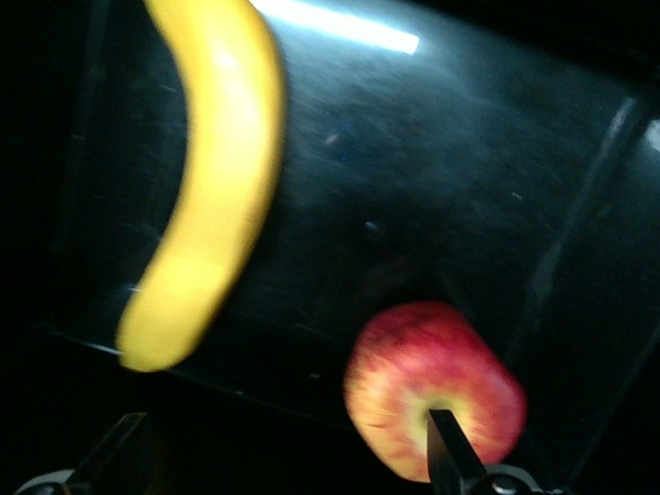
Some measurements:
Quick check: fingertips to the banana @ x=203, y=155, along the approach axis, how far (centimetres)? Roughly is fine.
3
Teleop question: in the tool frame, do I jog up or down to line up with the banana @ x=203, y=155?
up
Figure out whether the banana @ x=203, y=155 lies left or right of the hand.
left
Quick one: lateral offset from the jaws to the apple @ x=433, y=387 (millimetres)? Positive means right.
53
